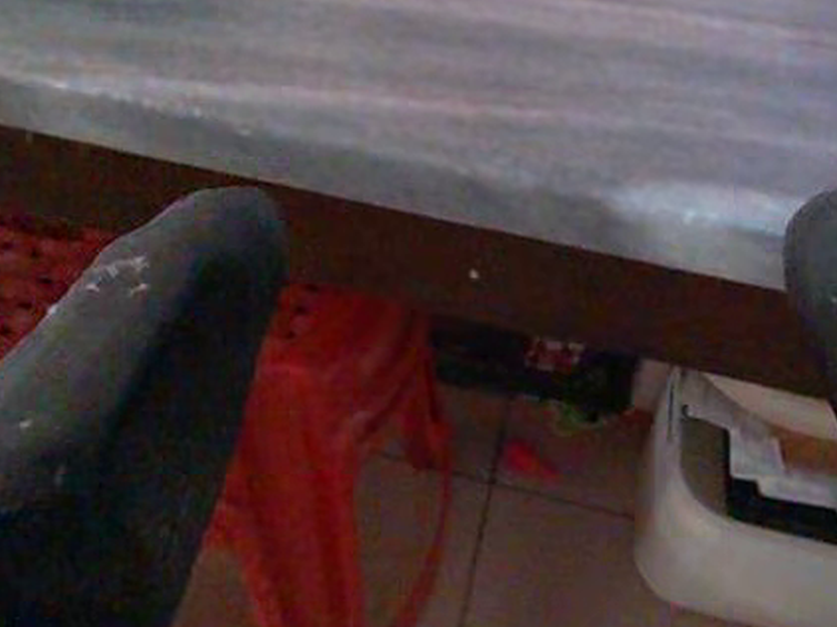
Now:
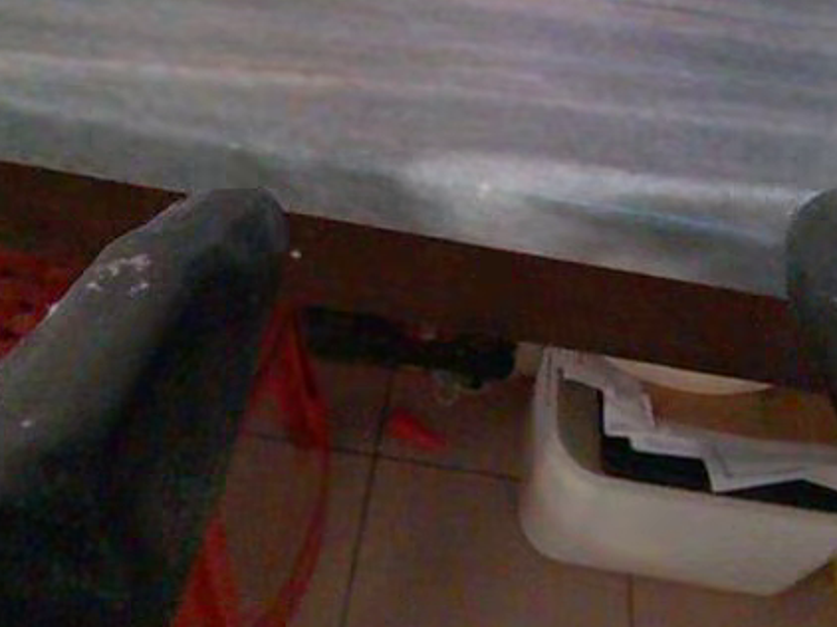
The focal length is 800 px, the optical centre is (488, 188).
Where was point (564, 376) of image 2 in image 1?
[688, 413]
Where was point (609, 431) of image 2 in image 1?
[736, 473]
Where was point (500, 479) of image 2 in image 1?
[617, 516]
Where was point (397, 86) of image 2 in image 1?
[601, 119]
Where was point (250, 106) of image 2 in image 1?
[475, 135]
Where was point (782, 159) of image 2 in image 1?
out of view
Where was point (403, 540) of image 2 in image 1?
[518, 570]
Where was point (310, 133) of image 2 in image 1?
[529, 161]
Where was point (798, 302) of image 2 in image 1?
on the gripper
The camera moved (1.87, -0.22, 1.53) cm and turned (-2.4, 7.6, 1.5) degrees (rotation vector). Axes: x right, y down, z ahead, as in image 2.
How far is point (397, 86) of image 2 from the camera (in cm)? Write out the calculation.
Match in image 1: (601, 119)
Lens distortion: small
With the camera's turn undone = (601, 119) rotated by (2.4, -7.6, -1.5) degrees = (492, 84)
Parallax in x = 492 - 397 = 95 px
Pixels from centre = 492 - 488 = 4 px
Depth = (focal length * move right - pixels from centre * move ahead) / parallax = (800 * 1.87 - 4 * 1.53) / 95 = (1496 - 6.12) / 95 = 1489.88 / 95 = 15.7 cm
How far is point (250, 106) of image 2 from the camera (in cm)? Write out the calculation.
Match in image 1: (475, 135)
Lens distortion: small
With the camera's turn undone = (475, 135) rotated by (2.4, -7.6, -1.5) degrees = (366, 102)
Parallax in x = 366 - 250 = 116 px
Pixels from centre = 366 - 488 = -122 px
Depth = (focal length * move right - pixels from centre * move ahead) / parallax = (800 * 1.87 - (-122) * 1.53) / 116 = (1496 - (-186.66)) / 116 = 1682.66 / 116 = 14.5 cm
